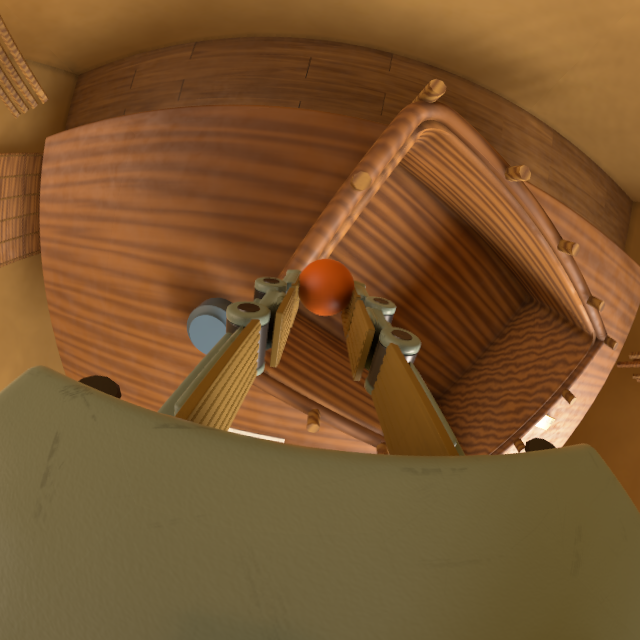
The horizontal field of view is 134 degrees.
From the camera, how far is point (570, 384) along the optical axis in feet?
1.01

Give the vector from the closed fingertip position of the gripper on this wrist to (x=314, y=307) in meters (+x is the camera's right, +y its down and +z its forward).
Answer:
(-0.006, 0.003, -0.012)

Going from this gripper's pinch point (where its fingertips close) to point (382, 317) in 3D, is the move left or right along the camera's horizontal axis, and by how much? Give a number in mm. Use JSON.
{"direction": "right", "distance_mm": 34}

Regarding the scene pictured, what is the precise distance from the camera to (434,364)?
1.775ft

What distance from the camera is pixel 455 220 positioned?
0.42 meters

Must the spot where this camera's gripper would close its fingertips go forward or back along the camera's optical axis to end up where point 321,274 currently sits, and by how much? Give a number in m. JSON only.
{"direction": "back", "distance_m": 0.020}

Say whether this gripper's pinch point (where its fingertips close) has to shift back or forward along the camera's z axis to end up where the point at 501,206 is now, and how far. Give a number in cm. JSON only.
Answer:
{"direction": "forward", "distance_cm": 5.2}

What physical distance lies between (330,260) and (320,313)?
0.04 metres

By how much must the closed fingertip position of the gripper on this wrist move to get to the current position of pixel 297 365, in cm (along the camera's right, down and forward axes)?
(-3.2, 7.1, 15.6)

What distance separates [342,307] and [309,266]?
1.45 inches

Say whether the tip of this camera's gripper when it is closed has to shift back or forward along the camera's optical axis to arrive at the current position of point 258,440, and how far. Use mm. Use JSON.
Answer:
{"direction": "back", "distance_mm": 168}

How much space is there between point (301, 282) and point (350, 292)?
3.5cm

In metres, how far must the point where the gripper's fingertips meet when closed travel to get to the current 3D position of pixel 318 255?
0.07

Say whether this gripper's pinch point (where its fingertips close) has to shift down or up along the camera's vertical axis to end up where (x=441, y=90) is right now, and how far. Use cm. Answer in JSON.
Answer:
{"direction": "up", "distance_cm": 18.5}

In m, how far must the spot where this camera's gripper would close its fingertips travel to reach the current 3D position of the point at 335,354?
0.27

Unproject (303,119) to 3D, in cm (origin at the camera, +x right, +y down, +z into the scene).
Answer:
(-2.8, -34.2, 37.9)

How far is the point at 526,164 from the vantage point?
98.7 cm

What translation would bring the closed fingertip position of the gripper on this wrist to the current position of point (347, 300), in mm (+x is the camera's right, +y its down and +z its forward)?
(17, -2, -11)

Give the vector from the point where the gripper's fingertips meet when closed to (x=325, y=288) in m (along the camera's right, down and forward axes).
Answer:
(0.002, -0.009, -0.021)

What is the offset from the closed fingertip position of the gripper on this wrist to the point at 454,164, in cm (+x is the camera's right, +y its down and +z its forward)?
(15.2, -16.6, 5.1)
